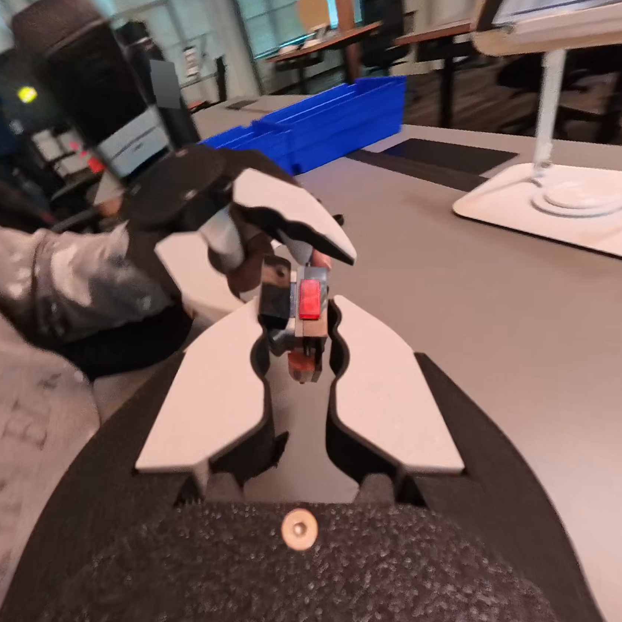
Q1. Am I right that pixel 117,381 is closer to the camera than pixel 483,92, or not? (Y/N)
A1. Y

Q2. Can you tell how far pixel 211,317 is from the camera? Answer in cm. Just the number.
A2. 15.6

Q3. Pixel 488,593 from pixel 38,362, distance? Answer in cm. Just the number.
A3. 33.0

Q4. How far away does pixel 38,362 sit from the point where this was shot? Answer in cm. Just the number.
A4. 24.6

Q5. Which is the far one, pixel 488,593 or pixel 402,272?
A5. pixel 402,272

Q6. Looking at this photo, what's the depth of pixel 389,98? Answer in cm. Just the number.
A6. 66.6

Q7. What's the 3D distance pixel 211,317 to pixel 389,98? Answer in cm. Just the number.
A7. 72.2

